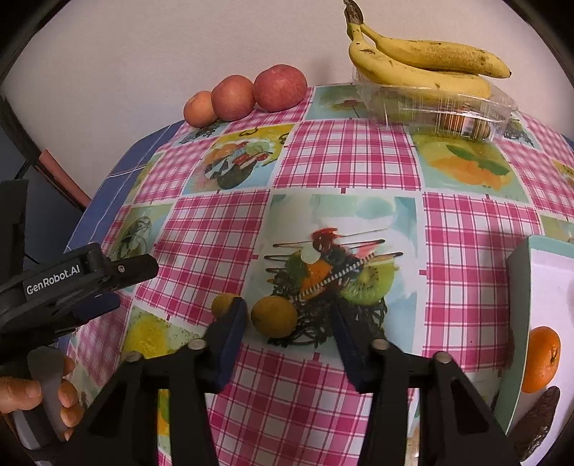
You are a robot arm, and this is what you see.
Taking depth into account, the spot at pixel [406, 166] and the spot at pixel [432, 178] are 24 millimetres apart.
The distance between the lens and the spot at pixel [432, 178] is 141 millimetres.
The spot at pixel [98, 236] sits 284 millimetres from the camera.
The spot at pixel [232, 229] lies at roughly 182 millimetres from the camera.
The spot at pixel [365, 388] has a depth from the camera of 63 millimetres.
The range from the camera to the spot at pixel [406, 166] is 154 millimetres.
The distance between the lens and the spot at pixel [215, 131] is 305 millimetres.
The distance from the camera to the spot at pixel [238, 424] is 104 millimetres.
